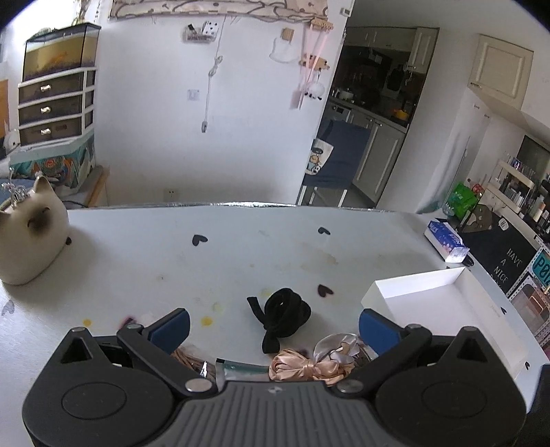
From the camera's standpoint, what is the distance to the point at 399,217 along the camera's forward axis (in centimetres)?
68.8

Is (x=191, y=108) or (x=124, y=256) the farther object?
(x=191, y=108)

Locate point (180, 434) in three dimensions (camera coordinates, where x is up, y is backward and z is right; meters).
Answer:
(-0.038, -0.041, -0.020)

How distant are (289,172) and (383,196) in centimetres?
122.4

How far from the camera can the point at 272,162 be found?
1.339m

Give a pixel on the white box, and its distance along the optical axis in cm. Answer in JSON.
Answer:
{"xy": [443, 299], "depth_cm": 44.2}

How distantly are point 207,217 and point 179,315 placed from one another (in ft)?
1.236

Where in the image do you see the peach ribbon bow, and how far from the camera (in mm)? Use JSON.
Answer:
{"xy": [309, 368], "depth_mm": 243}

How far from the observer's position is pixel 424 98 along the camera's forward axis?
1.571 metres

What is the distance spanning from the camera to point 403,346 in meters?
0.077

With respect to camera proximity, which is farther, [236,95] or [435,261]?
[236,95]

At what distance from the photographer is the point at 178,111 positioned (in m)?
0.998

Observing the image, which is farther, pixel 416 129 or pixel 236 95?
pixel 416 129

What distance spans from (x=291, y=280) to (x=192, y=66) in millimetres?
1051

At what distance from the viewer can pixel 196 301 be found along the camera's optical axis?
1.090 feet

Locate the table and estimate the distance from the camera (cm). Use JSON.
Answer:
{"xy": [241, 254], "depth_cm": 42.3}

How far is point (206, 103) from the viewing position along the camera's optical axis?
1.015m

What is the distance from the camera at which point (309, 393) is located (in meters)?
0.057

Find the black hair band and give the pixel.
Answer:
(282, 315)

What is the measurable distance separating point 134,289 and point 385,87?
10.786 feet

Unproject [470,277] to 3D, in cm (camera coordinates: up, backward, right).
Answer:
(-6.0, -46.0, 44.9)
